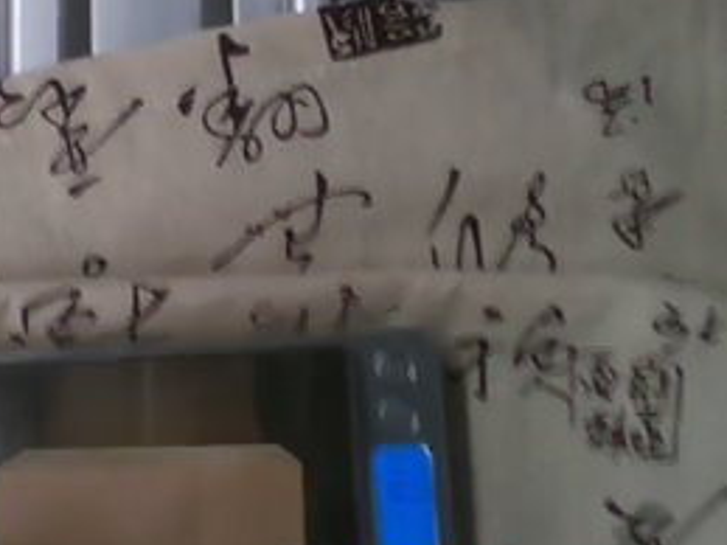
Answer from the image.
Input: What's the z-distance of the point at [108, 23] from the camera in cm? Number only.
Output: 33.8
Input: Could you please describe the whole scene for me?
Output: A creased greyish sheet covered in dark handwritten marks fills most of the view, with a dark, patterned stamp-like mark near the top. At the lower left is a dark-framed object with a bright blue panel, along with a tan block-like shape. Some pale, ridged material shows at the top left.
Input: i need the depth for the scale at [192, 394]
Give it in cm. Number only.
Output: 32.5
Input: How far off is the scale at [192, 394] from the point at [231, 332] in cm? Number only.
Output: 1.9
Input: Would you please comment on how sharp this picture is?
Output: The picture is quite soft and blurry, so fine details are hard to make out.
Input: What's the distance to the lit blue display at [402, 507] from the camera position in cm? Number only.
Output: 33.4
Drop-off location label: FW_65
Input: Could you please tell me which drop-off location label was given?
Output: The drop-off location label is FW_65.
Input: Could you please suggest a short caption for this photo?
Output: Dark-framed object on handwritten sheet
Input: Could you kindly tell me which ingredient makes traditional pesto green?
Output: Fresh basil
